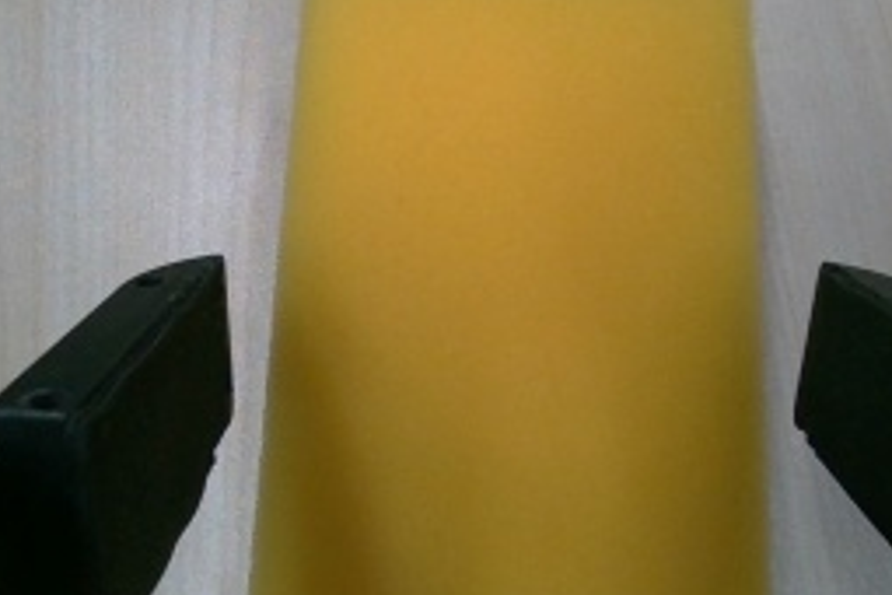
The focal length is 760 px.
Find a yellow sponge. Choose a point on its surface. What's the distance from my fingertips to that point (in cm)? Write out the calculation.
Where the fingertips would meet: pixel (499, 285), depth: about 11.2 cm
Yellow sponge: pixel (515, 484), depth: about 10.2 cm
Forward = object depth - fingertip depth = 10.2 - 11.2 = -1.0 cm
Right of the fingertips: about 0.1 cm
Down from the fingertips: about 2.6 cm
Straight-line distance = sqrt(forward^2 + right^2 + down^2) = sqrt((-1.0)^2 + 0.1^2 + 2.6^2) = 2.8 cm
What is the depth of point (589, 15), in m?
0.115
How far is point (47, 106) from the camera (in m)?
0.151
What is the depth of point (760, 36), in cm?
15.0
